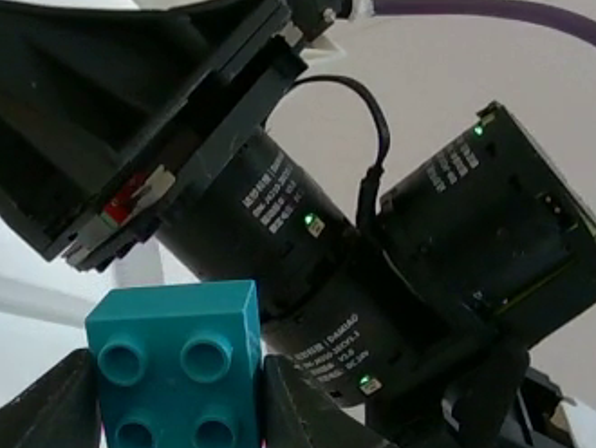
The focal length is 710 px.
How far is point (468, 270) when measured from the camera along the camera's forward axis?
0.244 metres

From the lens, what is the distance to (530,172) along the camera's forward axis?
230 mm

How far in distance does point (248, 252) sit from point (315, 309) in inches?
1.28

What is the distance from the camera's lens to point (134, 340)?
5.16 inches

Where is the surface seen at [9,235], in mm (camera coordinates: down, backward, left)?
(6, -388, 164)

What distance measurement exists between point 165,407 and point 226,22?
15.2 centimetres

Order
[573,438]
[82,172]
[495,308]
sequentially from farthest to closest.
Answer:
[573,438] > [495,308] > [82,172]

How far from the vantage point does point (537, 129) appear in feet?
2.765

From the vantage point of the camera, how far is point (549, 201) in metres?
0.235

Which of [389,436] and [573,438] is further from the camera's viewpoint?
[573,438]

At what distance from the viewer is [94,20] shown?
224 millimetres

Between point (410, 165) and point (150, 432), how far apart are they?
76.5cm

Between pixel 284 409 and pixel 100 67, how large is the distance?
15.0 centimetres

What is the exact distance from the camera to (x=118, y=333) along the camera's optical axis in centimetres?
13.2

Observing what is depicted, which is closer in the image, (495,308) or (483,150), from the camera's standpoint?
(483,150)

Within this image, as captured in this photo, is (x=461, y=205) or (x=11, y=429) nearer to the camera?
(x=11, y=429)

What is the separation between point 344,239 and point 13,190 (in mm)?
118

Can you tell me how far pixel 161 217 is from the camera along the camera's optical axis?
0.218 metres

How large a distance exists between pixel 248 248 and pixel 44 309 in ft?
0.684

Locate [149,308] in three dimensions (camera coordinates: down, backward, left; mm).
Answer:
(17, -136, 29)

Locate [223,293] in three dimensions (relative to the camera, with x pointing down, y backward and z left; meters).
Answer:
(0.014, -0.144, 0.016)

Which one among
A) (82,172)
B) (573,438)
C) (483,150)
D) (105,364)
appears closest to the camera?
(105,364)

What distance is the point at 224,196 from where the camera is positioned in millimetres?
240
